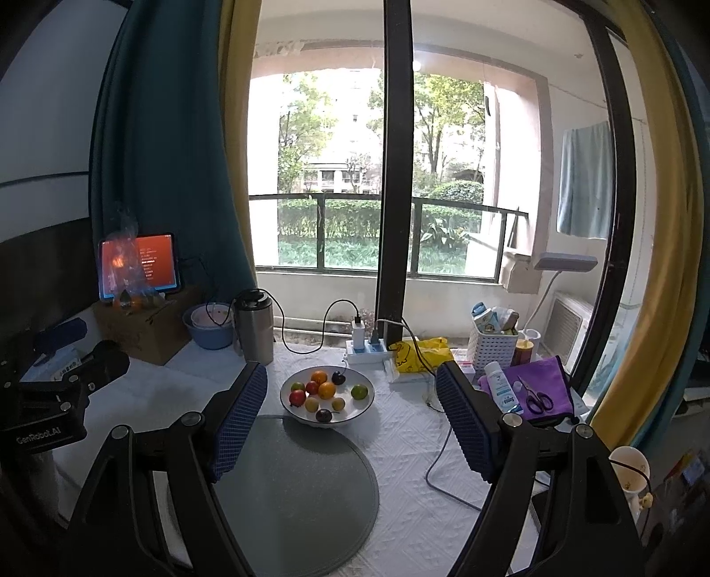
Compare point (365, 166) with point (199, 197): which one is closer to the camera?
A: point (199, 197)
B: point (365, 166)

A

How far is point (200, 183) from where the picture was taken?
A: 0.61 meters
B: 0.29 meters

A

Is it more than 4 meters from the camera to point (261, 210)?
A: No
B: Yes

A

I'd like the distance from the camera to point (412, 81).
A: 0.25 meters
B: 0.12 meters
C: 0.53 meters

C

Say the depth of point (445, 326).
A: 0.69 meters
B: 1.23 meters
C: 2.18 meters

C

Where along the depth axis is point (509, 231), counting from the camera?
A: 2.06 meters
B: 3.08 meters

A

